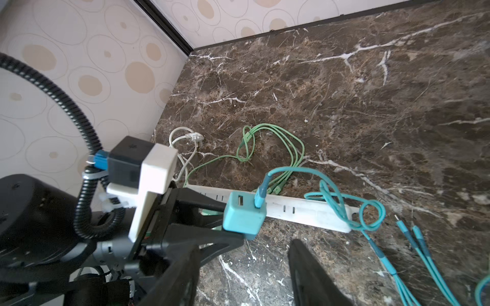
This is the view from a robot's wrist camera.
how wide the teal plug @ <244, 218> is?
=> about 0.041 meters
